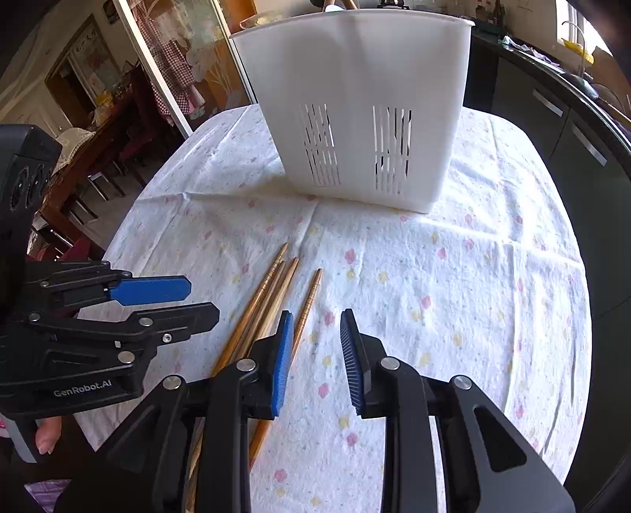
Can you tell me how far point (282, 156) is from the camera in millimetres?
192

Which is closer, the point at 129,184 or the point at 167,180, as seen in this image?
the point at 167,180

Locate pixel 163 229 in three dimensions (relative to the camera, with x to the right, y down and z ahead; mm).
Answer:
(-181, -37, 252)

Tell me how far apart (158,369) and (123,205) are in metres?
2.392

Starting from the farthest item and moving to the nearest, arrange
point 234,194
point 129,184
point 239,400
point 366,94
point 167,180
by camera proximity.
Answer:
1. point 129,184
2. point 167,180
3. point 234,194
4. point 366,94
5. point 239,400

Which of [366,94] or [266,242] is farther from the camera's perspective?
[266,242]

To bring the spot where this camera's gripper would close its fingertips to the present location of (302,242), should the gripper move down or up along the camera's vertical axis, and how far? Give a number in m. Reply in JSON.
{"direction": "up", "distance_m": 0.051}

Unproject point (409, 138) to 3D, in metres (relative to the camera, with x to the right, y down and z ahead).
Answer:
(0.061, -0.078, 0.132)

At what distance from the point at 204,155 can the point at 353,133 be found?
27.1 cm

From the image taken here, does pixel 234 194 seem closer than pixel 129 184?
Yes

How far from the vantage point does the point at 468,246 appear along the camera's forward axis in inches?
6.51

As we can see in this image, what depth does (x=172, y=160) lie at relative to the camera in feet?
1.127

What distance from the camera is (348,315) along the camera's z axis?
0.371 feet

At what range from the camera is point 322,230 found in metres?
0.200

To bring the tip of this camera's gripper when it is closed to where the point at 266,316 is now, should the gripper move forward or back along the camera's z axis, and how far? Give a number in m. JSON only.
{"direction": "forward", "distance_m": 0.041}

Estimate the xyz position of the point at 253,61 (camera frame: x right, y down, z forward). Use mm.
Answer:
(-38, -126, 112)

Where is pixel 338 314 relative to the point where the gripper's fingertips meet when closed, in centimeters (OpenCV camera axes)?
(1.6, 0.0, 3.5)

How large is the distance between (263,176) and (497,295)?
253 millimetres

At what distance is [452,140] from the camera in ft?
0.399

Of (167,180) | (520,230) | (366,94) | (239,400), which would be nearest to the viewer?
(239,400)

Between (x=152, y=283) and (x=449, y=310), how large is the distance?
0.662 feet

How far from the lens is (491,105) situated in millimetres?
596

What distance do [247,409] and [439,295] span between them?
0.144 metres

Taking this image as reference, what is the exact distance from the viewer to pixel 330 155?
0.560 ft

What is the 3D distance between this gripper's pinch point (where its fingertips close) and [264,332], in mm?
51

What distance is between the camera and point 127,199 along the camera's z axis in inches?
69.80
